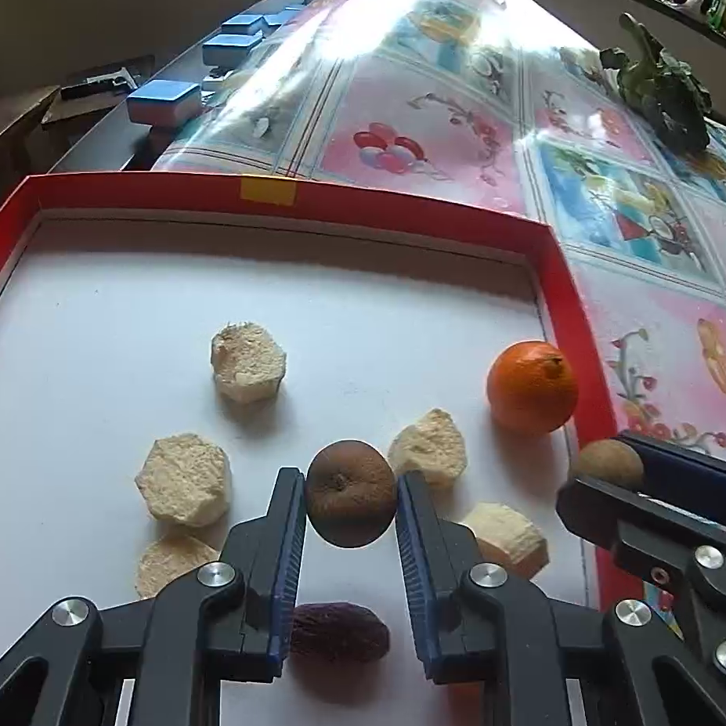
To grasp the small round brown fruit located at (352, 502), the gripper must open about 2 cm.
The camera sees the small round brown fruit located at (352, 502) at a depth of 11 cm.
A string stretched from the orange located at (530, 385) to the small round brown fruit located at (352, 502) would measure 8 cm.
